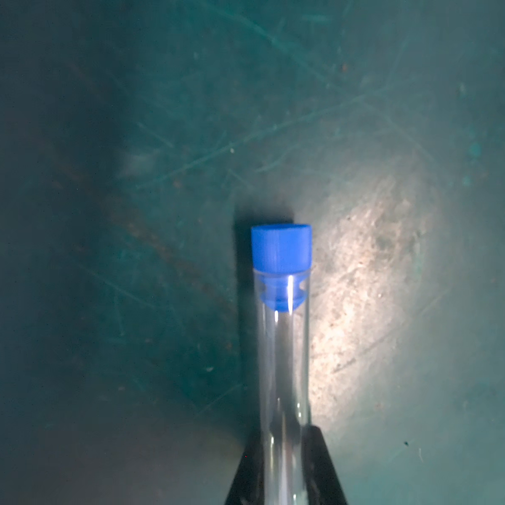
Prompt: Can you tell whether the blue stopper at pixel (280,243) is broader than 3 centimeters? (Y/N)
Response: N

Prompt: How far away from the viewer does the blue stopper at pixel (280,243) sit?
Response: 7 centimeters

